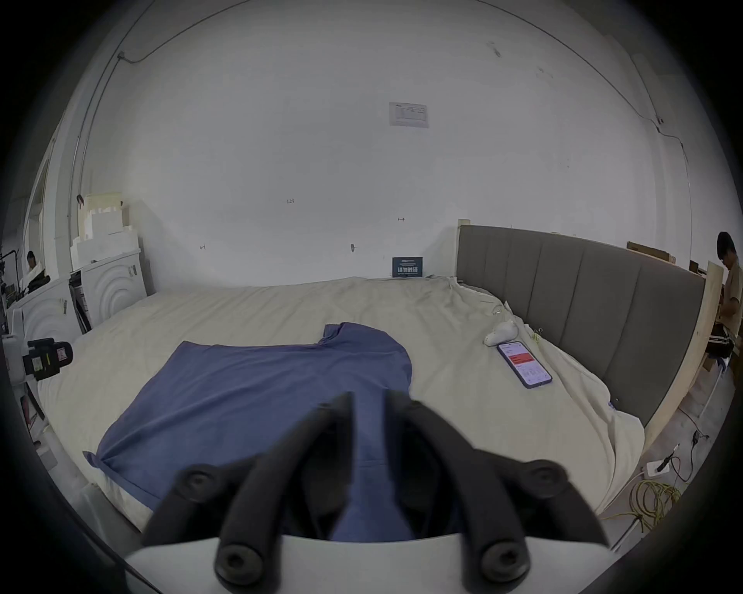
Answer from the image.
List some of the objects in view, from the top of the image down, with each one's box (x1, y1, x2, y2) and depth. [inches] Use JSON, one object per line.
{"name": "dark blue sign", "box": [392, 257, 423, 278], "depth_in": 48.7}
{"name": "white plastic object", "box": [484, 320, 518, 346], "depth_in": 20.3}
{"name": "smartphone", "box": [497, 341, 552, 389], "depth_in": 15.1}

